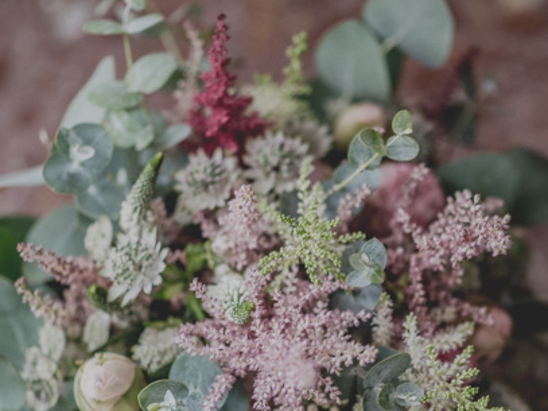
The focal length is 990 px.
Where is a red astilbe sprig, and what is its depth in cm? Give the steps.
Pixel: (221, 103)
Edge pixels: (220, 14), (225, 150)
Apparent span = √((225 − 220)² + (150 − 14)²) = 136 px
Real span ≈ 6.3 cm
Depth = focal length × real span ÷ apparent span = 990 × 6.3 ÷ 136 = 45.9 cm
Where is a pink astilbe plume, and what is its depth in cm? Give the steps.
Pixel: (279, 346)
Edge pixels: (178, 337), (374, 356)
Apparent span = √((374 − 178)² + (356 − 337)²) = 197 px
Real span ≈ 8.3 cm
Depth = focal length × real span ÷ apparent span = 990 × 8.3 ÷ 197 = 41.7 cm
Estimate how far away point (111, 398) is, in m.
0.436
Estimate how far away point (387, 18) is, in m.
0.561
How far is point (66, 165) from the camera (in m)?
0.458
